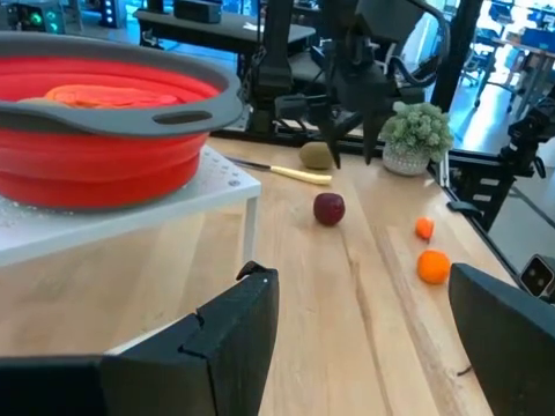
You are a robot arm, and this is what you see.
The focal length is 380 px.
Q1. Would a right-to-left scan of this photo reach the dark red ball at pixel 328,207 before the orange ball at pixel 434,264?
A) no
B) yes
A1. A

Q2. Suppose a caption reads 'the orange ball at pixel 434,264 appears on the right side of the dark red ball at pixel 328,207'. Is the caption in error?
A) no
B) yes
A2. A

